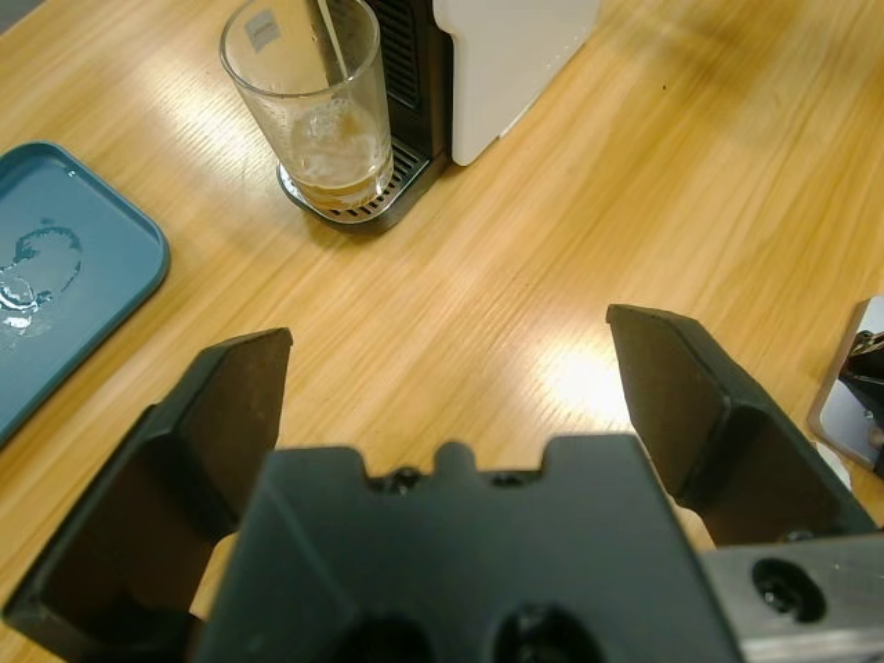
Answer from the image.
Any idea how wide the coffee at (334,173) is (centimeters)?
=> 5.4
